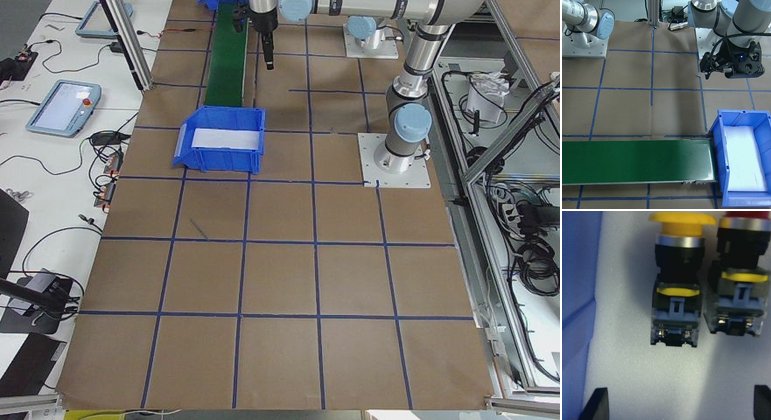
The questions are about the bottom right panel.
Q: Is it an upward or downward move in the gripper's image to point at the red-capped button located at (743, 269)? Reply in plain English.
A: It's up.
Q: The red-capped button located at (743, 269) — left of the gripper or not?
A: No
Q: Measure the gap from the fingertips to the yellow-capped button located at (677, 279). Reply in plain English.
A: The fingertips are 3.0 in from the yellow-capped button located at (677, 279).
